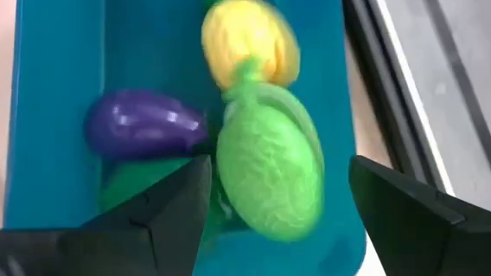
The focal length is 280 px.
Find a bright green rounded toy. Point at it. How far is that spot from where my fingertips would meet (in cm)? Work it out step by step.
Where the fingertips would meet: pixel (288, 167), depth: about 10.9 cm
Bright green rounded toy: pixel (269, 153), depth: about 10.7 cm
Ahead = object depth - fingertip depth = 10.7 - 10.9 = -0.2 cm
Right of the fingertips: about -0.7 cm
Down from the fingertips: about -0.6 cm
Straight-line distance = sqrt(ahead^2 + right^2 + down^2) = sqrt((-0.2)^2 + (-0.7)^2 + (-0.6)^2) = 0.9 cm
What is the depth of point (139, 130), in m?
0.130
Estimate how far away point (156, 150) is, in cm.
13.3
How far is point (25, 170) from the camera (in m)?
0.095
